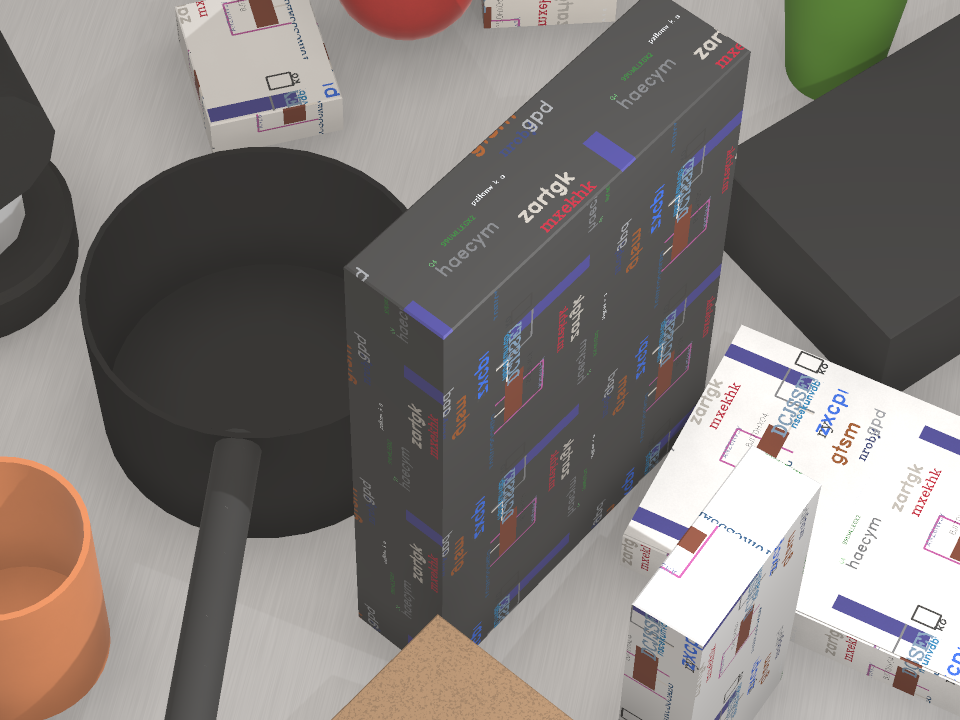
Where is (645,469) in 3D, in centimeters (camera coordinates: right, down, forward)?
(8.2, 5.4, 147.1)

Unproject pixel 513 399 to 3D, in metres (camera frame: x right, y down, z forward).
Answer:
(0.014, 0.017, 1.272)

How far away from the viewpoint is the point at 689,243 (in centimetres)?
133.4

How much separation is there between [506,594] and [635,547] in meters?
0.067

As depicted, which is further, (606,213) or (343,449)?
(343,449)

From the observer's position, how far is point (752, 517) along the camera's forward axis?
125.8cm

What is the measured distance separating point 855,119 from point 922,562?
243mm

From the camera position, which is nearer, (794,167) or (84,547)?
(84,547)

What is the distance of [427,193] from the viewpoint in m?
1.213

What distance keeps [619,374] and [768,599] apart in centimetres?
13.3

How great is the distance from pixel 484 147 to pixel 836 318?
321 mm

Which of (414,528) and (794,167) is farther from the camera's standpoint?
(794,167)

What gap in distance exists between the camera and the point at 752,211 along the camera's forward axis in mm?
1504

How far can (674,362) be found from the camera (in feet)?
4.634

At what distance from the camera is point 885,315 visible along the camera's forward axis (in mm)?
1456

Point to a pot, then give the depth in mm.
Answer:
[227,350], 1512 mm

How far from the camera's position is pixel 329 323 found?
1522 mm

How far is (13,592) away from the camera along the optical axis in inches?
56.38
